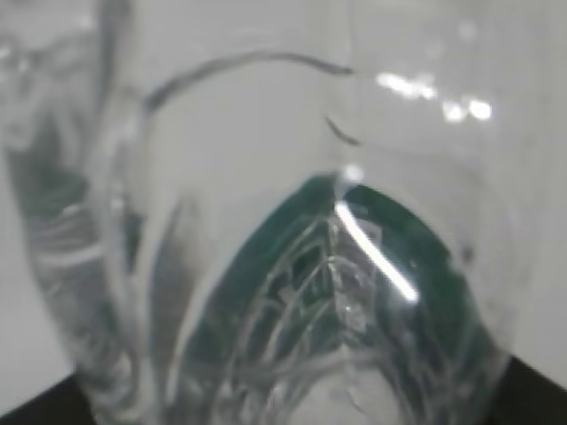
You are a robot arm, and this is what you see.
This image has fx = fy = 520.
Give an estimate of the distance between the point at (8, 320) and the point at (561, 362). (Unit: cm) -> Just about 31.2 cm.
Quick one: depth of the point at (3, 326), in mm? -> Approximately 283 mm.
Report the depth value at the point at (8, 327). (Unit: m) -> Its depth is about 0.287 m.
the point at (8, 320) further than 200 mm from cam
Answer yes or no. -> Yes.
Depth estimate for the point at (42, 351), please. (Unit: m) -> I'd say 0.311 m.
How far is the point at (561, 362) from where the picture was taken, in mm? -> Around 309 mm.
